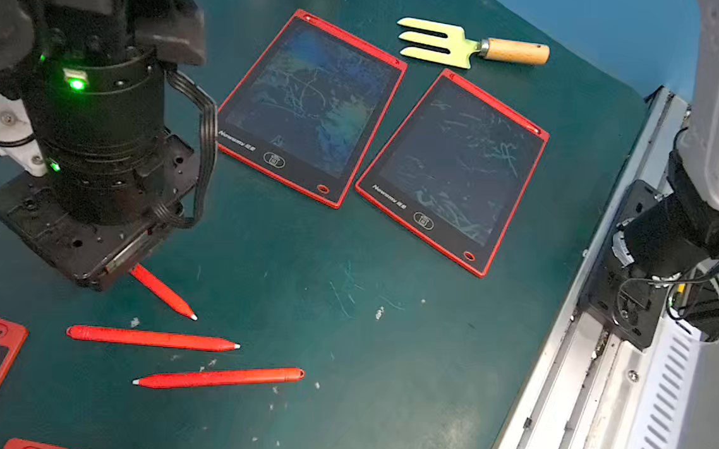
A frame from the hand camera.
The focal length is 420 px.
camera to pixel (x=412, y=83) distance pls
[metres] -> 0.497 metres
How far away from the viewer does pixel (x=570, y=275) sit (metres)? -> 0.427 metres
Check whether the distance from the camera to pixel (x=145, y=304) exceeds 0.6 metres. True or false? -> False
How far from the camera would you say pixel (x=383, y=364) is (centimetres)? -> 32.6 centimetres
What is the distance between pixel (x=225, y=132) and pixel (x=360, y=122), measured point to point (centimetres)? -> 13.7 centimetres
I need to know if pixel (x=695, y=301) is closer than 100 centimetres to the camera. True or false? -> True
